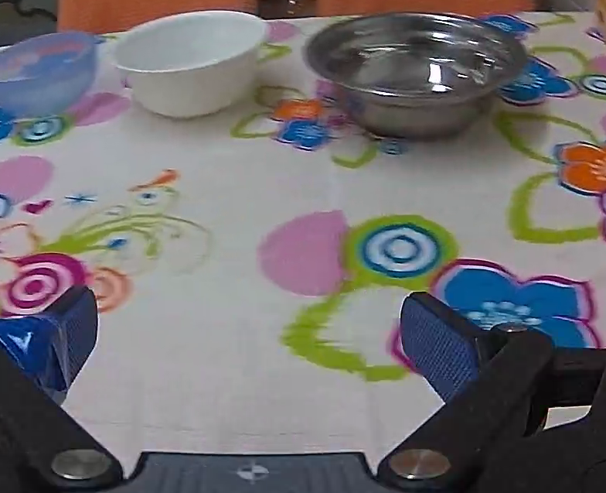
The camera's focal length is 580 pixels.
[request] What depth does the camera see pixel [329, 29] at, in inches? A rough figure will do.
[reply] 15
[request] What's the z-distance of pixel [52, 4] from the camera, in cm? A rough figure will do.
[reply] 143
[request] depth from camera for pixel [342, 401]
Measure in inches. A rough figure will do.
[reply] 8
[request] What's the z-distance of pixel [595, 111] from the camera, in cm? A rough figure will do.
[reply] 36
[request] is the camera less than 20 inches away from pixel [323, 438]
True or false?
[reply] True.
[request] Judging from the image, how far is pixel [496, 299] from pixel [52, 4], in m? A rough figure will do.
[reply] 1.58
